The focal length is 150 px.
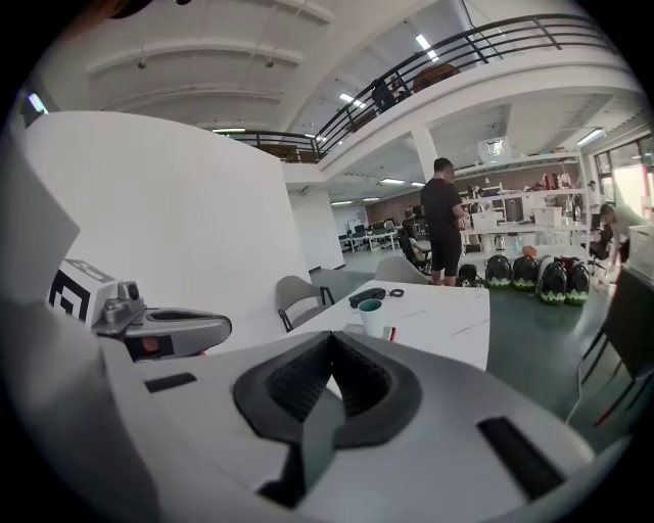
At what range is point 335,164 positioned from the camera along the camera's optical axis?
3.084m

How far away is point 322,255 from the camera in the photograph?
16.225ft

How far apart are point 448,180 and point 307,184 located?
3.047m

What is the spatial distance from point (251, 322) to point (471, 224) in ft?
9.530

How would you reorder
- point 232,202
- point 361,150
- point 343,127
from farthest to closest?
point 343,127 → point 361,150 → point 232,202

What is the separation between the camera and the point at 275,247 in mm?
1423

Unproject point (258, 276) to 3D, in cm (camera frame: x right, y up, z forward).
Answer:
(-66.0, -16.0, 130.4)

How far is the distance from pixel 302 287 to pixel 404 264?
0.968m

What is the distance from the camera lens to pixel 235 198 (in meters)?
1.174

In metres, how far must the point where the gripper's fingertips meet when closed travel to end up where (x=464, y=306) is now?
0.674

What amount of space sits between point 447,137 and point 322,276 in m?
4.431

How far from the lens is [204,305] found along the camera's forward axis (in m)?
0.992

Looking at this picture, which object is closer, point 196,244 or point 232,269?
point 196,244

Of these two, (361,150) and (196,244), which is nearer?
(196,244)

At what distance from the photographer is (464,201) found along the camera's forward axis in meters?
1.598

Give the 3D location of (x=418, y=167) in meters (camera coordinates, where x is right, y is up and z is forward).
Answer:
(2.534, 2.674, 3.760)

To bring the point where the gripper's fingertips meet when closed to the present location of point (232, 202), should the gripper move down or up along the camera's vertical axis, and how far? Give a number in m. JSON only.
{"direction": "up", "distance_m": 0.536}

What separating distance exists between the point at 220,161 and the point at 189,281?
41.06 inches

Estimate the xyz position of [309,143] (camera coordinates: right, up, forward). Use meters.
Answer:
(-0.579, 2.986, 3.434)

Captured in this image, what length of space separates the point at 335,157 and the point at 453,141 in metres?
2.582

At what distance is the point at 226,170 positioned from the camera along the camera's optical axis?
43.30 inches

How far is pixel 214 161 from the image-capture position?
3.337 ft

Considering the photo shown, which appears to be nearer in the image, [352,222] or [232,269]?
[232,269]

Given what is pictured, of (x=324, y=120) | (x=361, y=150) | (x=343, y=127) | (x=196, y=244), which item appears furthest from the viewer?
(x=324, y=120)

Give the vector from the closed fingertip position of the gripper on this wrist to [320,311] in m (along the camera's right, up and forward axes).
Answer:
(-0.097, -0.443, 1.302)

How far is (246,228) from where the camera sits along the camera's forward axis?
124.5 cm

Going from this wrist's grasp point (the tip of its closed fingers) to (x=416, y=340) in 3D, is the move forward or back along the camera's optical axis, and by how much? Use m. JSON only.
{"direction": "forward", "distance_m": 0.321}
